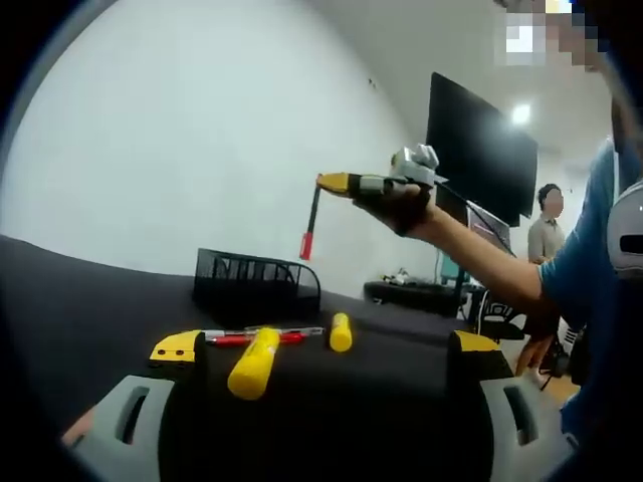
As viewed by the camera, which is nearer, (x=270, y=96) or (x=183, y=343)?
(x=183, y=343)

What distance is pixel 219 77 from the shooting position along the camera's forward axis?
49.4 cm

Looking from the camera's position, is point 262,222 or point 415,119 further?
point 415,119

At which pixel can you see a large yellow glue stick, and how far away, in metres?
(252, 364), 0.140 metres

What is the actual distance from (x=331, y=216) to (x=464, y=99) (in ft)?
2.603

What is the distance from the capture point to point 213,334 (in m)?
0.206

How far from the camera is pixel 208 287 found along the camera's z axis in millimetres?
303

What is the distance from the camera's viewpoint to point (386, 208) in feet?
1.010

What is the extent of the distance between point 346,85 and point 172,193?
116.2 cm

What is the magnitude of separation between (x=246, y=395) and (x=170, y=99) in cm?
70.7

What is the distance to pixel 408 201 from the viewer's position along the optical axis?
0.288 m

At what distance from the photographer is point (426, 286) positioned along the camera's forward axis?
54.43 inches

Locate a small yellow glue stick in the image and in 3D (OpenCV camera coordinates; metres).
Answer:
[341,332], at (0.021, 0.121, 0.261)

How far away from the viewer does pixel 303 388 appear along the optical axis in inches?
6.08

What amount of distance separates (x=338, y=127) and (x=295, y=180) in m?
0.451

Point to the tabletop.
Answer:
[70, 301]

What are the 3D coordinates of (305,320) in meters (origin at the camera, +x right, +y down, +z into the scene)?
(-0.035, 0.146, 0.368)

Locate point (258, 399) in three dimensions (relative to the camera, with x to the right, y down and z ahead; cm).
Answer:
(-5.1, 12.1, 12.4)

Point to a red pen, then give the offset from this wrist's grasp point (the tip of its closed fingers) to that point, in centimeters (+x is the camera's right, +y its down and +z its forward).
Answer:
(291, 338), offset (-4.2, 8.0, 13.5)

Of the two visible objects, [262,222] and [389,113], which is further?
[389,113]

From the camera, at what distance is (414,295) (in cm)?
118.5

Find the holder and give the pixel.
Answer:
(257, 284)
